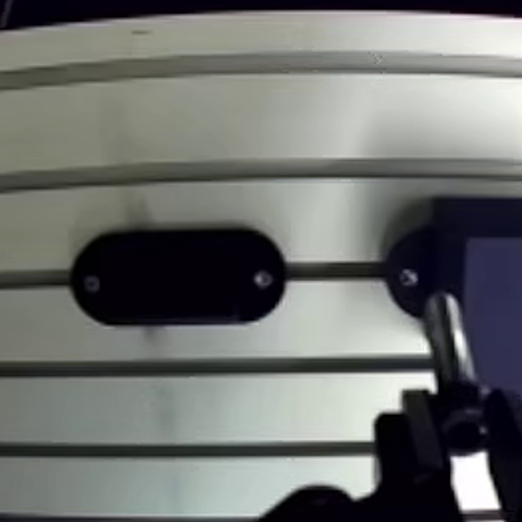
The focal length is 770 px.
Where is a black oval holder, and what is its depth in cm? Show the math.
Position in the image: (156, 277)
Endpoints: (70, 279), (285, 274)
Size in pixels = sqrt((285 - 70)^2 + (279 - 274)^2) = 215 px
True size: about 10.3 cm
Depth = focal length * true size / size in pixels = 770 * 10.3 / 215 = 36.9 cm
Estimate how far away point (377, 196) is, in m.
0.355
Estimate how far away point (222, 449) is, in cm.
41.0
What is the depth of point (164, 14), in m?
0.320
